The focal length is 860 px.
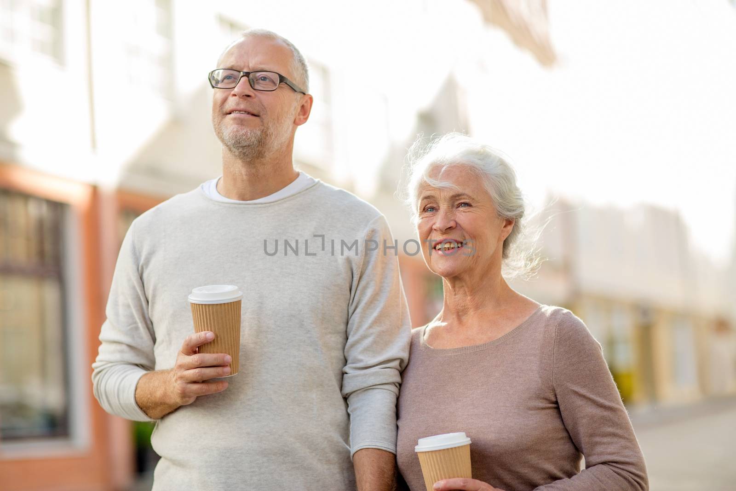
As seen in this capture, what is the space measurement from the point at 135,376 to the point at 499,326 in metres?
1.14

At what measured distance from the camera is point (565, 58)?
27.3 metres

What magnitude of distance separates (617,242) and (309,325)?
2848cm

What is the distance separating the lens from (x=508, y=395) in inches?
96.4

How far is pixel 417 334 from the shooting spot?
292cm

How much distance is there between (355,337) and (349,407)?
0.73 feet

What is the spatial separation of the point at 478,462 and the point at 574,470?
0.27m

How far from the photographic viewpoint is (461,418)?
2.51 metres

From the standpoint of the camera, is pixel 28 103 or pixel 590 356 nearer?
pixel 590 356

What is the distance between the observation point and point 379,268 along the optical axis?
9.27ft

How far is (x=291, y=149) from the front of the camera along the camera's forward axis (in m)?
3.03

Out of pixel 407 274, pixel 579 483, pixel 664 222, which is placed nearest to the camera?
pixel 579 483

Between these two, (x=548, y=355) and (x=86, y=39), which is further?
(x=86, y=39)

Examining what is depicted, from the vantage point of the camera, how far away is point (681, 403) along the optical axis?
105ft

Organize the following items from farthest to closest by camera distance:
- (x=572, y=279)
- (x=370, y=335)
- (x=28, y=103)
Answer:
(x=572, y=279)
(x=28, y=103)
(x=370, y=335)

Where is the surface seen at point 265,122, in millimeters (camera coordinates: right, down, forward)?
(-334, -402, 2814)

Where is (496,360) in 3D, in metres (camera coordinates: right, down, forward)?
(0.38, 0.34, 2.54)

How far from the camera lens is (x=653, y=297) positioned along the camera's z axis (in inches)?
1315

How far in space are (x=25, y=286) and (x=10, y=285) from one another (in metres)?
0.21

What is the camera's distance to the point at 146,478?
31.8 ft

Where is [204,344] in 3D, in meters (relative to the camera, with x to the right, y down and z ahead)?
(-0.46, 0.28, 2.40)

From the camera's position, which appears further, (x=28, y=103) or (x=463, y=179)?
(x=28, y=103)

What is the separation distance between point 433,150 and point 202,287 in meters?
0.92
